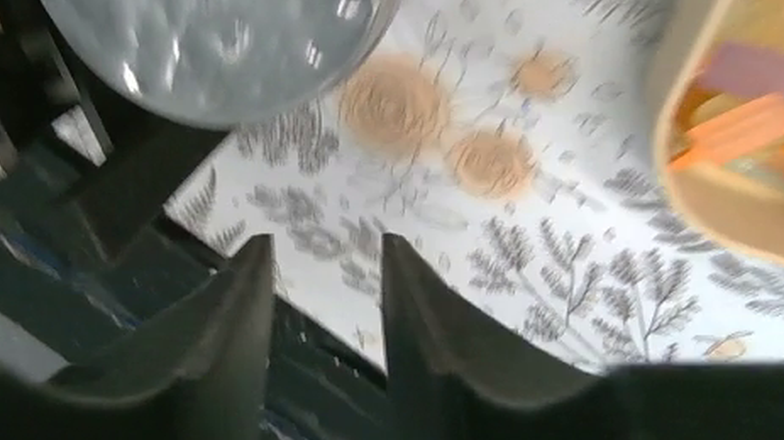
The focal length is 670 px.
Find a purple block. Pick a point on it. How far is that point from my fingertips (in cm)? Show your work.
Where the fingertips would meet: at (326, 252), depth ≈ 14.9 cm
Purple block: at (744, 70), depth ≈ 19.1 cm
Forward = object depth − fingertip depth = 19.1 − 14.9 = 4.2 cm
Right of the fingertips ≈ 12.1 cm
Down from the fingertips ≈ -4.7 cm
Distance = √(forward² + right² + down²) = √(4.2² + 12.1² + (-4.7)²) = 13.6 cm
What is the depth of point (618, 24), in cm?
21.4
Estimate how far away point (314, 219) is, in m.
0.281
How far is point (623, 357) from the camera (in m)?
0.272
